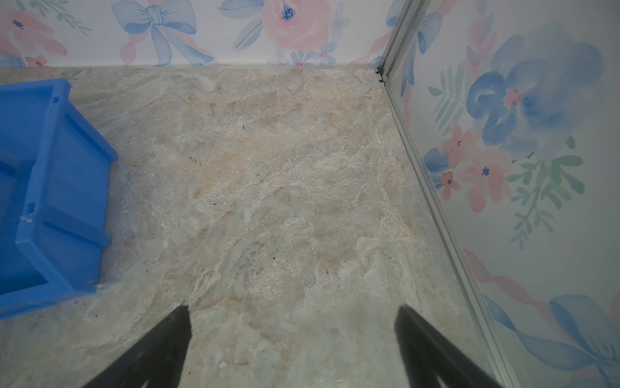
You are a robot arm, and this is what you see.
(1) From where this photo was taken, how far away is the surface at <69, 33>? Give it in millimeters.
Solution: About 416 millimeters
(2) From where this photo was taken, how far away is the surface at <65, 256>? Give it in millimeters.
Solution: About 234 millimeters
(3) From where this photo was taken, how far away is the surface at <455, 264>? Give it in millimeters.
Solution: About 340 millimeters
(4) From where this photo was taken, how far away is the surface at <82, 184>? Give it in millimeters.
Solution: About 281 millimeters
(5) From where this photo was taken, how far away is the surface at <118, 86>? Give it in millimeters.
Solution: About 429 millimeters
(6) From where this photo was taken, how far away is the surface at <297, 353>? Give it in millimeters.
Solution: About 266 millimeters
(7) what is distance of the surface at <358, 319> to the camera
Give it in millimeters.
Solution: About 287 millimeters
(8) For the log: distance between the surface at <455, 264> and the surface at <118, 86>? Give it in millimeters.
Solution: About 675 millimeters
